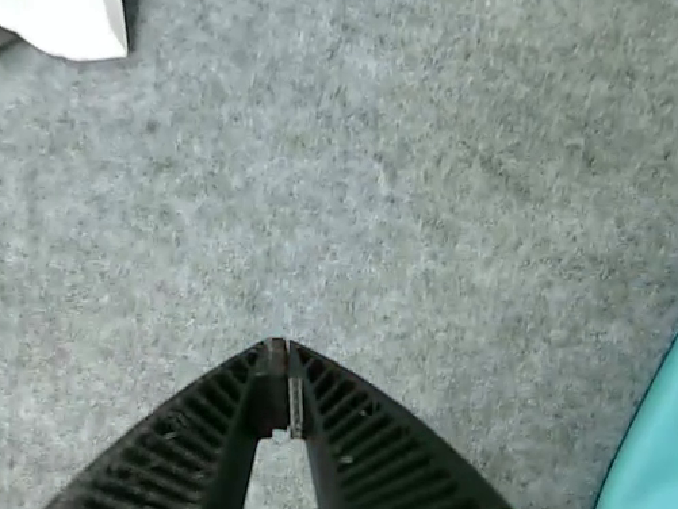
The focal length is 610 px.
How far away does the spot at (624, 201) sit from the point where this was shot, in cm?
It's roughly 22.8 cm from the lens.

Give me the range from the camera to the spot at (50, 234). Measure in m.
Looks like 0.211 m.

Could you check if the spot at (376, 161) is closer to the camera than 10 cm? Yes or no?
no

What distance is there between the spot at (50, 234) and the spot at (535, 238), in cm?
approx 17.2 cm

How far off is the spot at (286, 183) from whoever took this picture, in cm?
It's about 21.5 cm away.

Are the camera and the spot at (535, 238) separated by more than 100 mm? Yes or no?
yes

